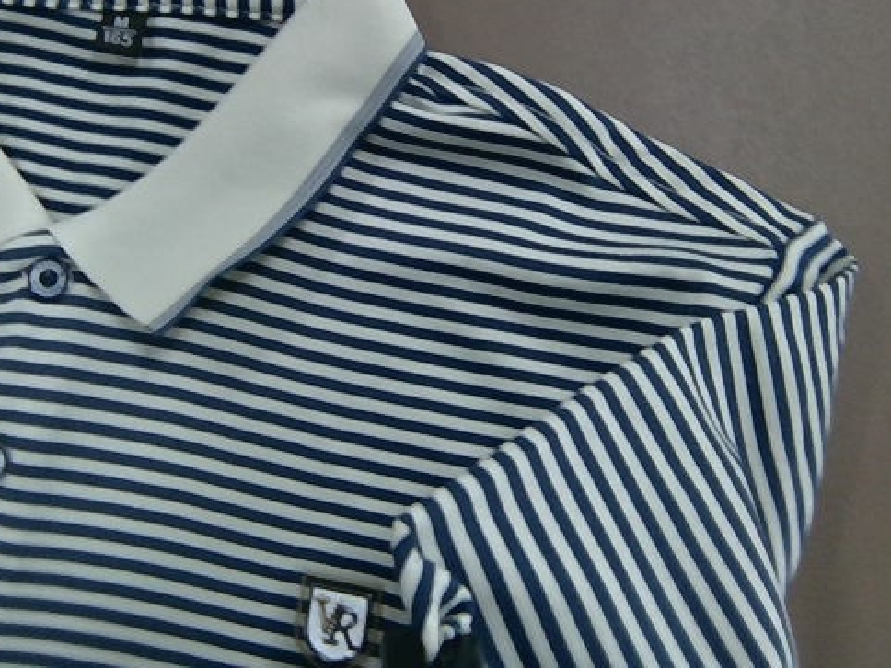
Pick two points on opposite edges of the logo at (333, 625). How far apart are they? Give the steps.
Actual size: about 1.8 cm
Edge pixels: (299, 618), (369, 633)
Size in pixels = sqrt((369 - 299)^2 + (633 - 618)^2) = 72 px
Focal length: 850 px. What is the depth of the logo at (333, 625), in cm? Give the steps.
Distance from the camera = focal length * actual size / size in pixels = 850 * 1.8 / 72 = 21.2 cm
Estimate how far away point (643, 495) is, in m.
0.187
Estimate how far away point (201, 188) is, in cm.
24.0
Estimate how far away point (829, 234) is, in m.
0.228
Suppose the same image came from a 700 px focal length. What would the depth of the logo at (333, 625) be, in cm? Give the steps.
Distance from the camera = focal length * actual size / size in pixels = 700 * 1.8 / 72 = 17.5 cm
